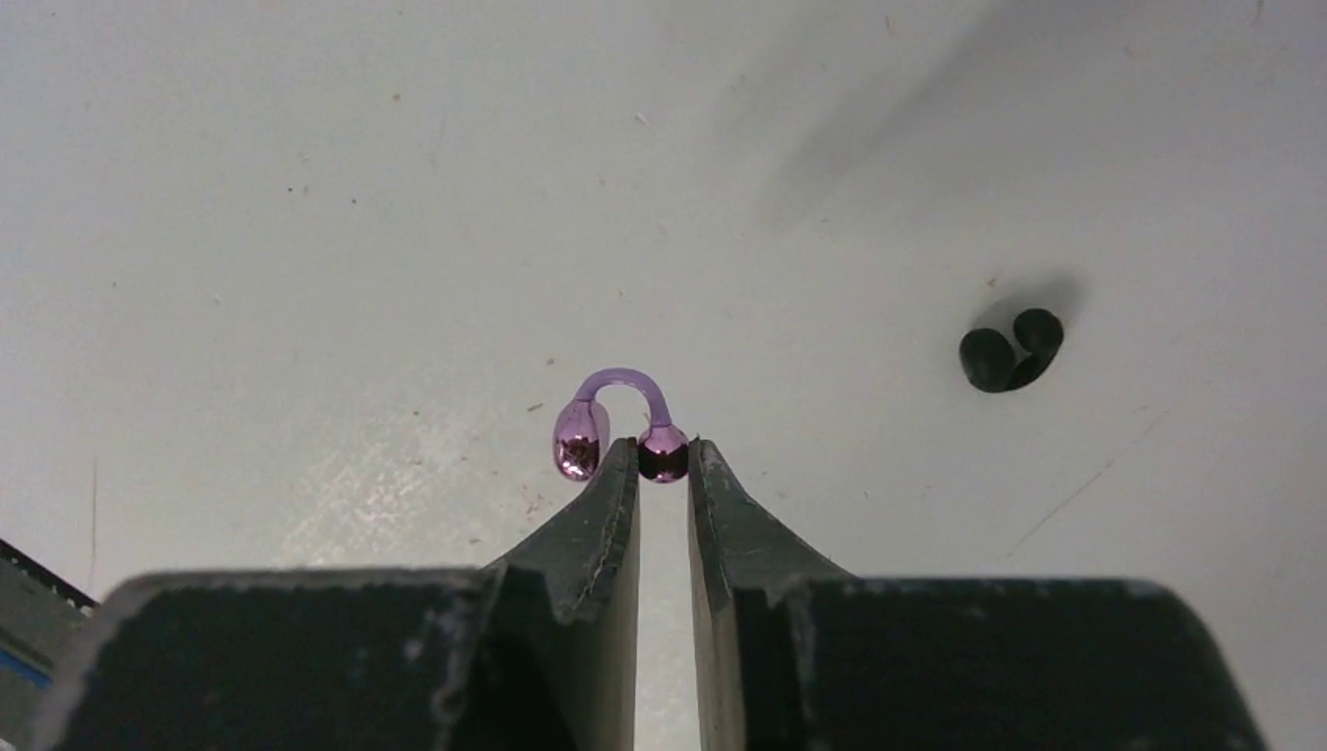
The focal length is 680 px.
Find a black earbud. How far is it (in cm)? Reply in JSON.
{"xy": [997, 374], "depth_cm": 18.2}
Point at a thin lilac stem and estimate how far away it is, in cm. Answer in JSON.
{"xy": [615, 376], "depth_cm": 19.5}
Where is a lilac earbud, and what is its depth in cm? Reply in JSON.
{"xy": [651, 445], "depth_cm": 13.4}
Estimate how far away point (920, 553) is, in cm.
22.0
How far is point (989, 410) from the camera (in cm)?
19.7
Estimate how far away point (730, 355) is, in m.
0.202
